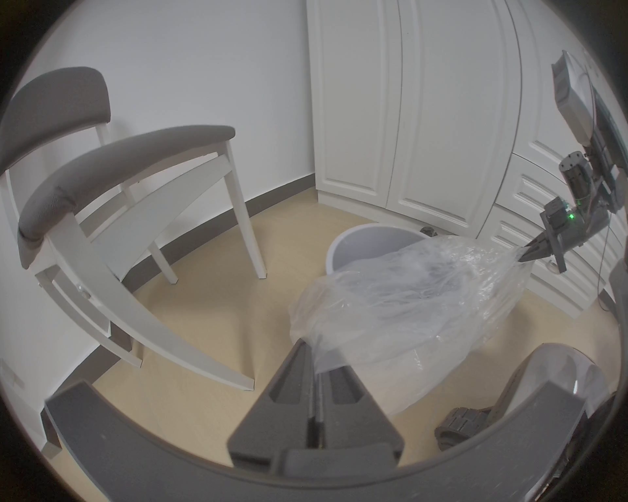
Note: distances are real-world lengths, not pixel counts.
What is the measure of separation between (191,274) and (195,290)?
0.100m

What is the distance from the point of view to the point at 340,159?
0.715m

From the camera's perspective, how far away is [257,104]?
2.015 feet

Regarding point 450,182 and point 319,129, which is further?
point 319,129

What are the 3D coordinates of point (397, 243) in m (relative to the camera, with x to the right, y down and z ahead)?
(0.175, -0.016, 0.333)

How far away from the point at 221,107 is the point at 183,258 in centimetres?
67.1

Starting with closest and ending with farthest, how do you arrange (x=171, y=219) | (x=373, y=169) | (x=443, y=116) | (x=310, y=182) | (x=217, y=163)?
(x=171, y=219) < (x=217, y=163) < (x=443, y=116) < (x=373, y=169) < (x=310, y=182)

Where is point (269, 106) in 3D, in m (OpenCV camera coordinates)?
(-0.221, -0.713, 0.660)

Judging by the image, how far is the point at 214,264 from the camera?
60.6 centimetres

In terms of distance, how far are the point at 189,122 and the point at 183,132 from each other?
1.904 ft

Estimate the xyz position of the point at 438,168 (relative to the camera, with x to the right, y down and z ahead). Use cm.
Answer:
(43.8, -29.3, 47.4)

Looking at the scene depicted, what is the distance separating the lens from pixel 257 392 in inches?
11.42

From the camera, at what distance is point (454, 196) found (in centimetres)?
48.3

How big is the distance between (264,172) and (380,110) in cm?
62.1

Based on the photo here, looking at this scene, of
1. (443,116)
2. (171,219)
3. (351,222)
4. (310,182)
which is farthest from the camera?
(310,182)

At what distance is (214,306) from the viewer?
0.461 meters

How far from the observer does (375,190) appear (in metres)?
0.688

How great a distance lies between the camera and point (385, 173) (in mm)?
618

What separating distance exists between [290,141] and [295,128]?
0.088 m

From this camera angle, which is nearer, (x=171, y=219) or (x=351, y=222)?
(x=171, y=219)

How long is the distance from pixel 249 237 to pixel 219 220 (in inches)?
16.46

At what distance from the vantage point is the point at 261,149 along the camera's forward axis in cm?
75.3

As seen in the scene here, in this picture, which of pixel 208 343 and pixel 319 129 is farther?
pixel 319 129
